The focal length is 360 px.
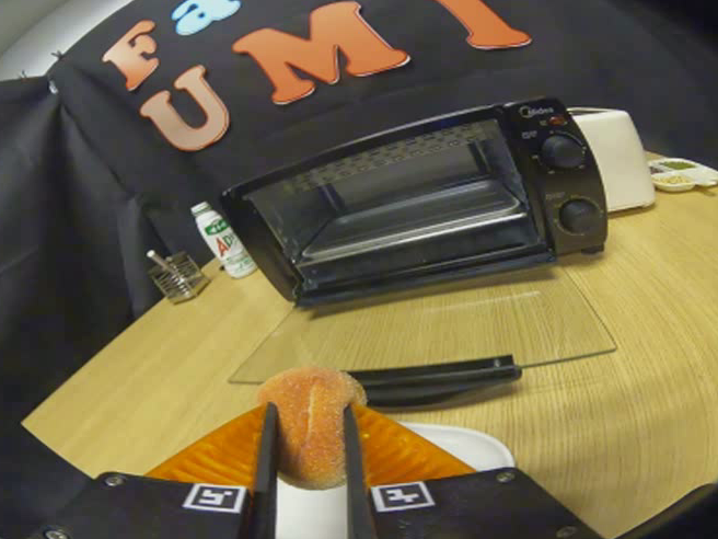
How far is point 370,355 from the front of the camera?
0.294 meters

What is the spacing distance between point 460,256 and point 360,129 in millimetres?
632

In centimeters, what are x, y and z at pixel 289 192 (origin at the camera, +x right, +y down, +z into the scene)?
(-6.6, -8.7, 33.6)

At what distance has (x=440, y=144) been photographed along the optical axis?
0.278 metres

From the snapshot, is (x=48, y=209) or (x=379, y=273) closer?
(x=379, y=273)

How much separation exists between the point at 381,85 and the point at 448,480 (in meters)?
0.869

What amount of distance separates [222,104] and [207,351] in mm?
801

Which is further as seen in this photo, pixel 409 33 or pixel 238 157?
pixel 238 157

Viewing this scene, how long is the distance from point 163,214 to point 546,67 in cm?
125.5

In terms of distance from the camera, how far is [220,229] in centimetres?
61.9

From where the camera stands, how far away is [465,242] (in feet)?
1.048

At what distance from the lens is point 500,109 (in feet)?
0.772

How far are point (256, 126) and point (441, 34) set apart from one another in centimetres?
55.7

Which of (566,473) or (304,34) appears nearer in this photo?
(566,473)

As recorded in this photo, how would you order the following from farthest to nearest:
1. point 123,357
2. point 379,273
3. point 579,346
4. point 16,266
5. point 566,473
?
point 16,266
point 123,357
point 379,273
point 579,346
point 566,473

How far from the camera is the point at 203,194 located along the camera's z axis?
3.406 feet

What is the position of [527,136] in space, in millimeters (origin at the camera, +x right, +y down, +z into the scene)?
(132, -117, 236)

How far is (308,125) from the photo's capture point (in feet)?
2.763

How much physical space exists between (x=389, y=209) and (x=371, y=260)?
0.428 feet

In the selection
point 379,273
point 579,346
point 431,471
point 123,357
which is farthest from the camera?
point 123,357

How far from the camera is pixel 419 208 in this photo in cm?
41.4

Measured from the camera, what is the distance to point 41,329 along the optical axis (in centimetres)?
68.1

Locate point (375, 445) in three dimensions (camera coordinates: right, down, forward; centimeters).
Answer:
(0.7, 6.5, 10.4)
